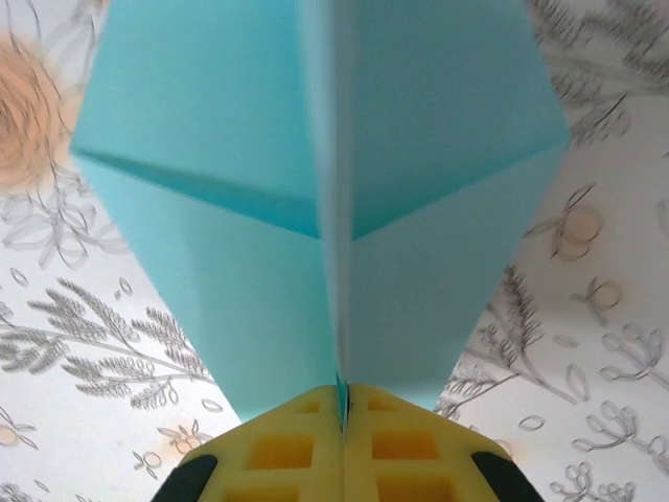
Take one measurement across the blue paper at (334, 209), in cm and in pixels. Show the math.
Real span ≈ 8.3 cm
Edges: (109, 209), (533, 209)
Apparent span = 533 - 109 = 424 px
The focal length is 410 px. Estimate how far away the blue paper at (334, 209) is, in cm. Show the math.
Distance = focal length · real span / apparent span = 410 · 8.3 / 424 = 8.0 cm
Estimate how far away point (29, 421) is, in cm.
13.5
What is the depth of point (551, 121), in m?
0.079
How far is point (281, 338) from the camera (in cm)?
8.8
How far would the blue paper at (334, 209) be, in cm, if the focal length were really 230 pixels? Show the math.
Distance = focal length · real span / apparent span = 230 · 8.3 / 424 = 4.5 cm
